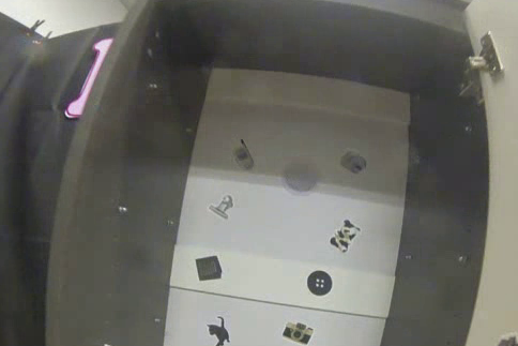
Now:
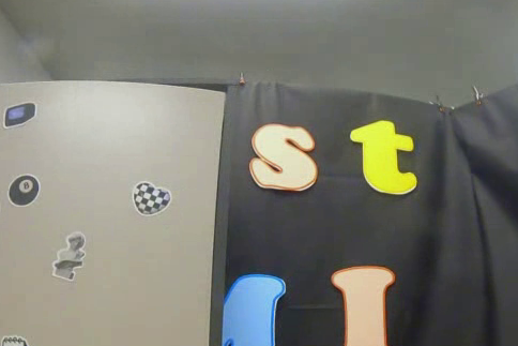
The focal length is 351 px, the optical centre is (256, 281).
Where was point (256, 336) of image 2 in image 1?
hidden
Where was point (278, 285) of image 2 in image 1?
hidden
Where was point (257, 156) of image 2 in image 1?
hidden
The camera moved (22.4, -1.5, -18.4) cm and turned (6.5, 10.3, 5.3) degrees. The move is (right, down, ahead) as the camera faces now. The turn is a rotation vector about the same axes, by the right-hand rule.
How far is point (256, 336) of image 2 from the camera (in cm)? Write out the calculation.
In image 1: hidden, so can't triangulate
Depth ≈ 78.0 cm
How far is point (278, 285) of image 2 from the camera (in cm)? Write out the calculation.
In image 1: hidden, so can't triangulate
Depth ≈ 80.1 cm
